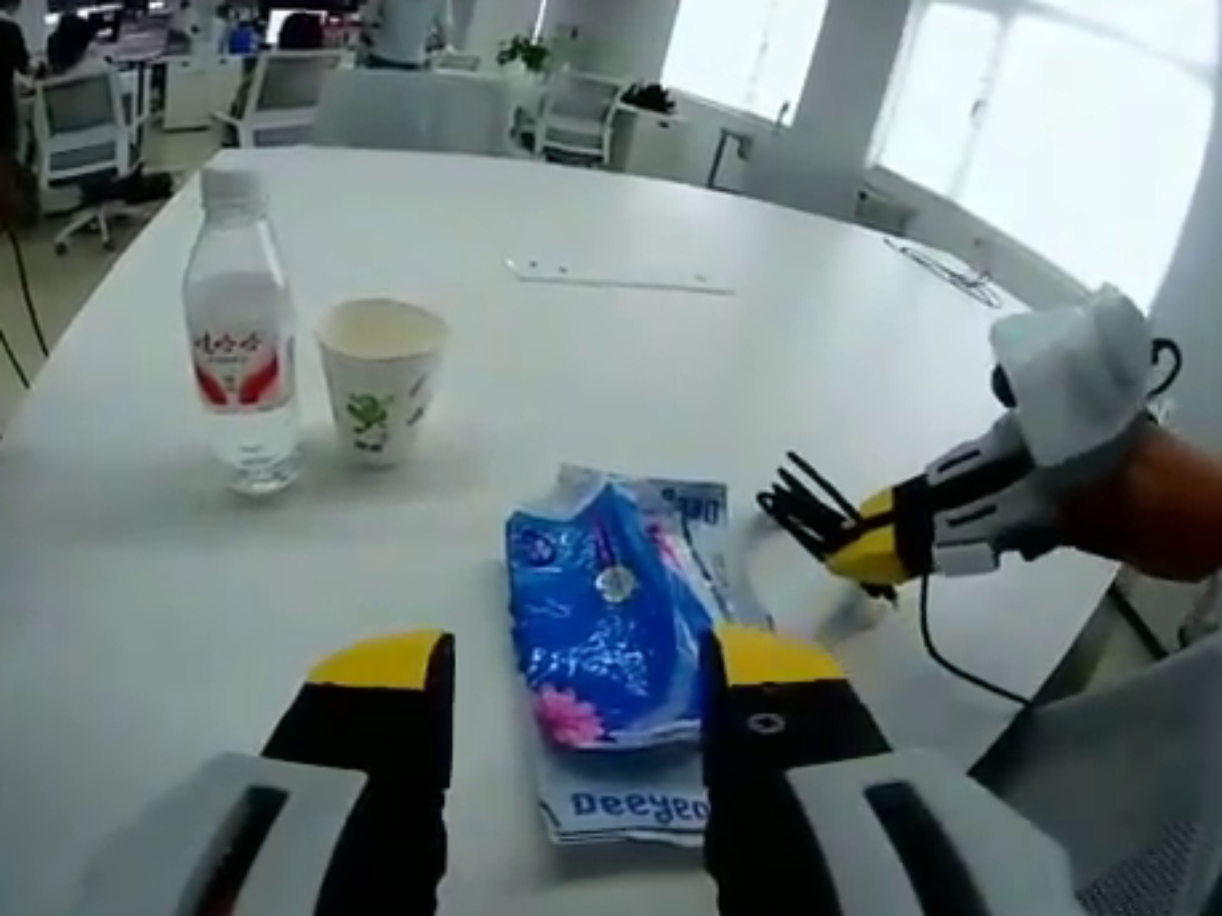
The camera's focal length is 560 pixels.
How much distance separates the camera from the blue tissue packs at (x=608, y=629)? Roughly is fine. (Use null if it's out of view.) The camera is 234 mm from the blue tissue packs at (x=608, y=629).
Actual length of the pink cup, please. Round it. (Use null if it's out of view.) null
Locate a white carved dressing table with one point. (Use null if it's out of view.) null
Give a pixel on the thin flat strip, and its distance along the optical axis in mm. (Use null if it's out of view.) (x=616, y=278), 642 mm
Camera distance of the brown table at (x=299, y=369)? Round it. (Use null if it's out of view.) null
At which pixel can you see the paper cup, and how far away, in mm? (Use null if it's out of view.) (x=379, y=379), 277 mm
